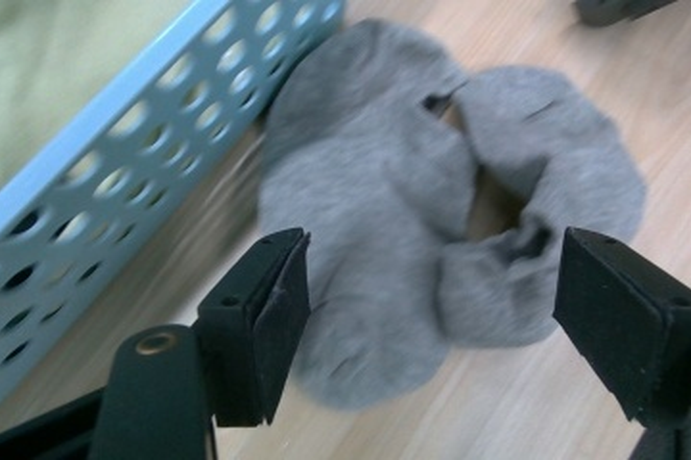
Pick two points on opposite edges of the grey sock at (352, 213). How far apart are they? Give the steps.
Real size ≈ 7.2 cm
Edges: (261, 206), (463, 223)
Size in pixels = √((463 - 261)² + (223 - 206)²) = 203 px
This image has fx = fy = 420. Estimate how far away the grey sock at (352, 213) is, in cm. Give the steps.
Depth = focal length × real size / size in pixels = 420 × 7.2 / 203 = 14.9 cm
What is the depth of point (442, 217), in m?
0.156
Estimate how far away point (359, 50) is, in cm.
15.8
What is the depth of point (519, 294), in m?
0.148
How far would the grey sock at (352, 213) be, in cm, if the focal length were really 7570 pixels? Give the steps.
Depth = focal length × real size / size in pixels = 7570 × 7.2 / 203 = 268.5 cm
